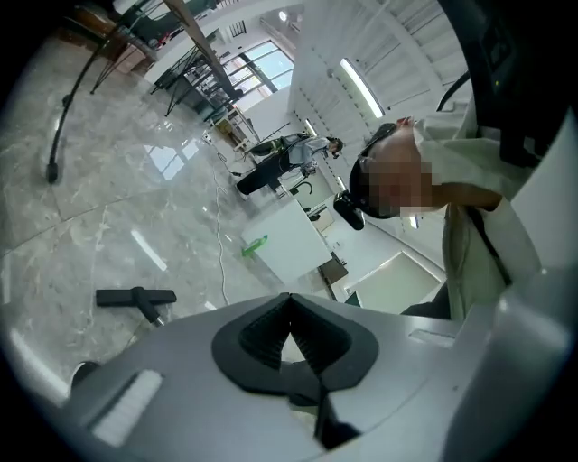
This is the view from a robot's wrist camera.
What is the true 3D distance from the spot at x=339, y=124 to the spot at x=412, y=255, in feet? Roughly is fine.

14 feet.

What is the distance between the camera and the spot at x=258, y=226, in feet? Roughly is fine.

4 feet.

Distance from camera to the spot at x=414, y=222 minus distance to the spot at x=178, y=188: what is it, in feet? Roughly is fine.

5 feet.

which one closer to camera, the spot at x=412, y=255 or the spot at x=210, y=238?

The spot at x=210, y=238.

